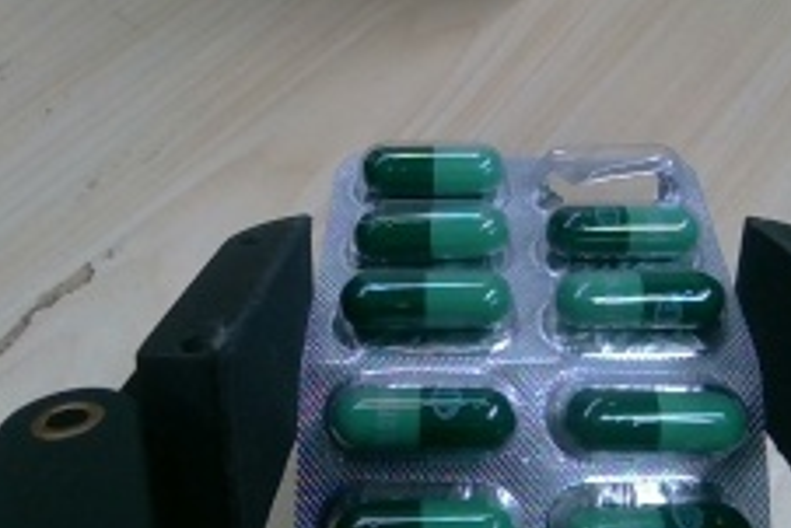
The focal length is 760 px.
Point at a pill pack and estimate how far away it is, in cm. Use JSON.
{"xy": [533, 463], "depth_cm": 7.8}
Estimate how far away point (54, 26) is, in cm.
25.9
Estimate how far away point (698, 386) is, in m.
0.079
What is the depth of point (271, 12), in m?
0.267
